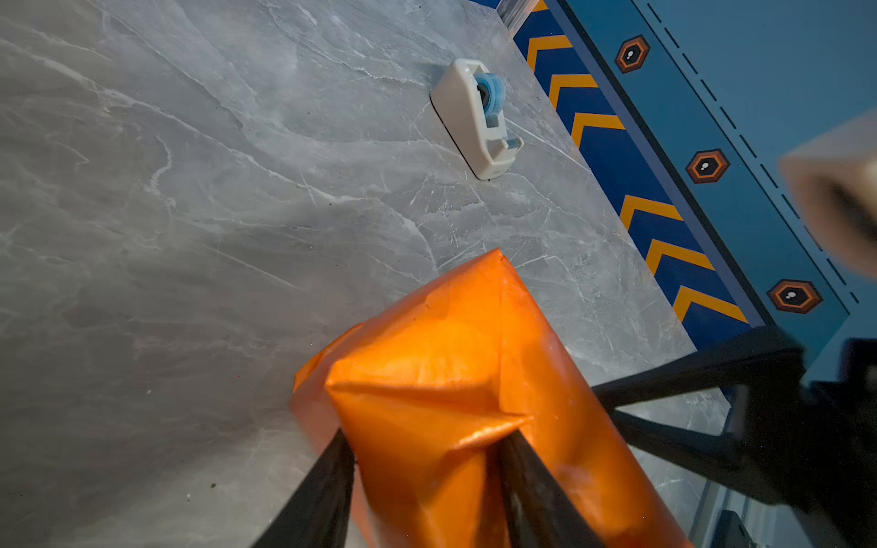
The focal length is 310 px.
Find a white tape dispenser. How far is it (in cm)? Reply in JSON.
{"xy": [474, 119], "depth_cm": 32.8}
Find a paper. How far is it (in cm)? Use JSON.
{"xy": [451, 370], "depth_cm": 9.2}
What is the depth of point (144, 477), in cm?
14.5
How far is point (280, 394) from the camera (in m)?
0.183
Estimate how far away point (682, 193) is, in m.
0.474
